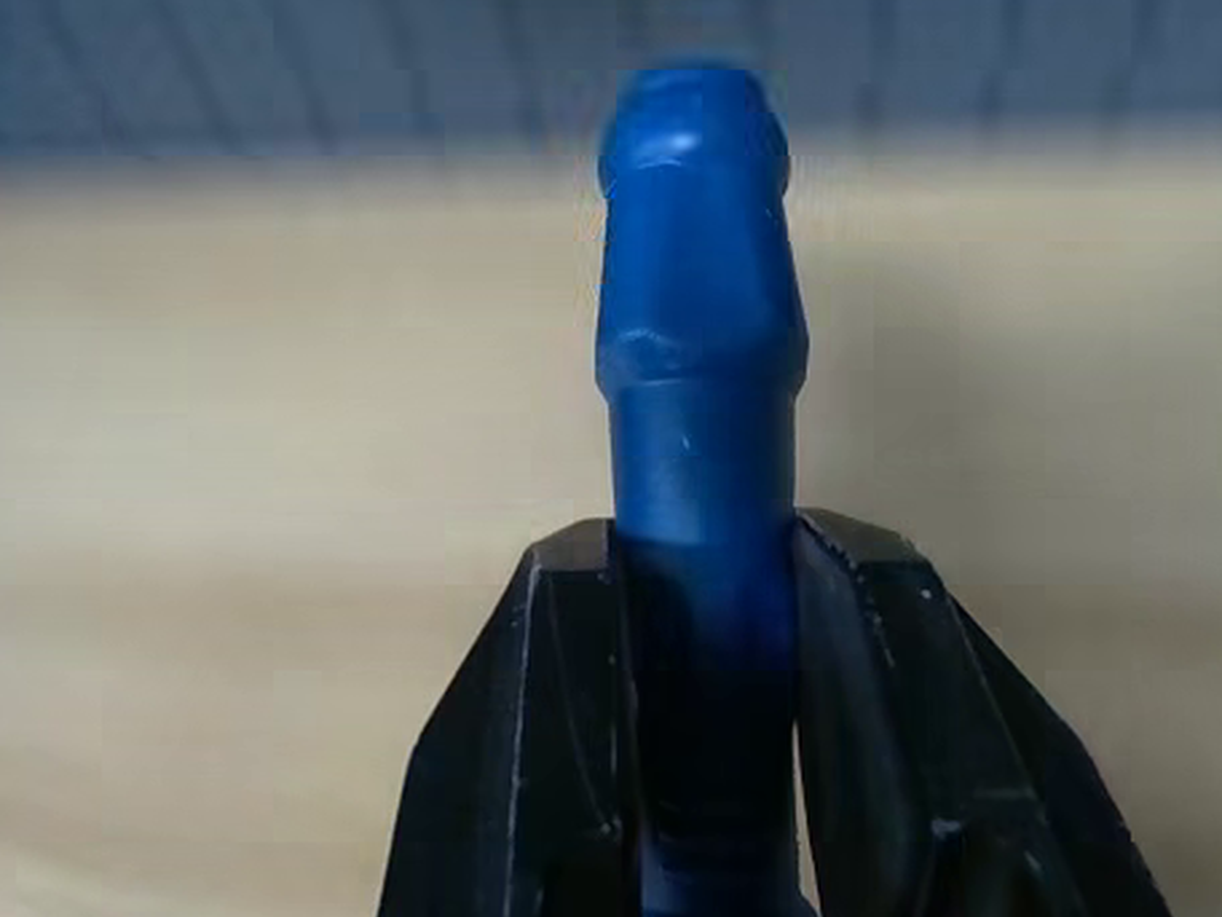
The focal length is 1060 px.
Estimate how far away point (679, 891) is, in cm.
9.2
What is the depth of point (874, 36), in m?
0.208
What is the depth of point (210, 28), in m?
0.223
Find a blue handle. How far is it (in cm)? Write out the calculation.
Location: (703, 328)
Endpoints: (617, 543), (789, 540)
Size in the image = sqrt((789 - 617)^2 + (543 - 540)^2) = 172 px
Actual size ≈ 1.5 cm
Distance from the camera = focal length * actual size / size in the image = 1060 * 1.5 / 172 = 9.2 cm
